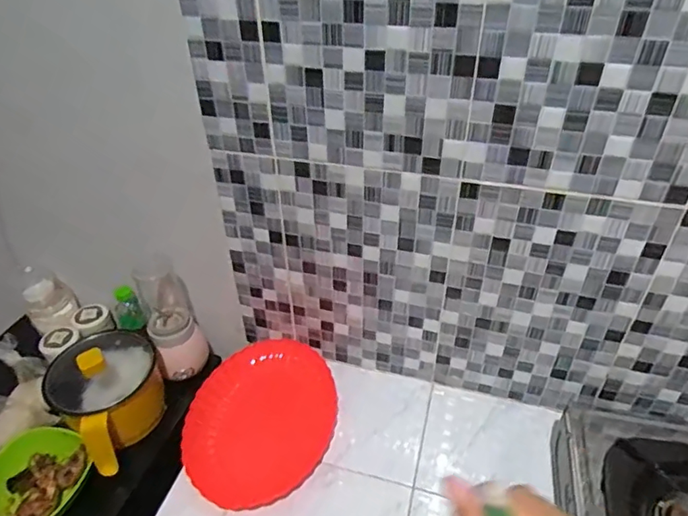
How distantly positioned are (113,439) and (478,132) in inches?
27.18

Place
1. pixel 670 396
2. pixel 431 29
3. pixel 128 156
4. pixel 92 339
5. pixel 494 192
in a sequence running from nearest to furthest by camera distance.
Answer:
pixel 431 29 < pixel 494 192 < pixel 670 396 < pixel 92 339 < pixel 128 156

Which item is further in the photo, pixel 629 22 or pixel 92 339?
pixel 92 339

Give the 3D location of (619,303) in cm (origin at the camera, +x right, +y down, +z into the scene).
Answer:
(35.9, 5.9, 66.3)

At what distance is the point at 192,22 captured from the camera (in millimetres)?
583

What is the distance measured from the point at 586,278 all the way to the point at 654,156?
17.7 centimetres

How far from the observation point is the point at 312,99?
61.0 cm

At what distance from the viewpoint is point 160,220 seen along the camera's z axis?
3.400 ft

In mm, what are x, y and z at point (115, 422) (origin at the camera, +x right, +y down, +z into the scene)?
(-345, 248, 755)

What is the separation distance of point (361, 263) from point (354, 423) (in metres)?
0.26

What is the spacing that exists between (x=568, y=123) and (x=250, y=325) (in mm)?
613

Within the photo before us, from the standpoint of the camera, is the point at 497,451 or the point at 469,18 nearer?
the point at 469,18

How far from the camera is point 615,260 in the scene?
627 mm

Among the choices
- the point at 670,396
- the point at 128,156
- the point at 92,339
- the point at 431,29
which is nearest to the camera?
the point at 431,29

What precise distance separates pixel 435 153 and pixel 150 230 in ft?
2.16

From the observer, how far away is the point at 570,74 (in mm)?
515

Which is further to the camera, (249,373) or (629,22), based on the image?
(249,373)

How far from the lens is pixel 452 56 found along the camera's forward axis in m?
0.54

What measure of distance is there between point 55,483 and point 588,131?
0.85 meters

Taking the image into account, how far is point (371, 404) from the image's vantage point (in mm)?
823

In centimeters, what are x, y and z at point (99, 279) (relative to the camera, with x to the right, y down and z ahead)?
(-49.2, 4.3, 100.4)

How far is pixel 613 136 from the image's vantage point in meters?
0.54

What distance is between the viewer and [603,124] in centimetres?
53.5
